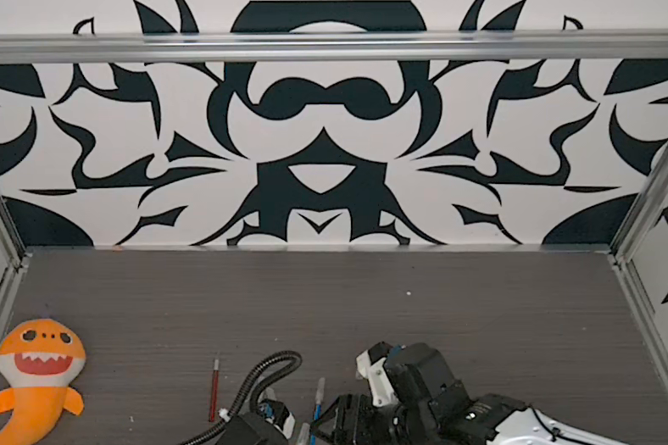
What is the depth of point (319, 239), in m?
1.259
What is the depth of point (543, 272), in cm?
123.8
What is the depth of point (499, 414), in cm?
64.9
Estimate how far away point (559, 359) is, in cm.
107.8
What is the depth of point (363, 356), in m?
0.845
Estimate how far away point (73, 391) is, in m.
1.012
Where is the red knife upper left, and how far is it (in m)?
(212, 392), 1.024 m
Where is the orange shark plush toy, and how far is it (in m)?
(39, 360), 0.971 m
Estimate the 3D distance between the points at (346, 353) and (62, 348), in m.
0.450
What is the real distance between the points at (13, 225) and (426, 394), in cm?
90.0
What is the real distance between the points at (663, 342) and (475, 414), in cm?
70.2
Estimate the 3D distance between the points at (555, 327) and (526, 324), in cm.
5.2
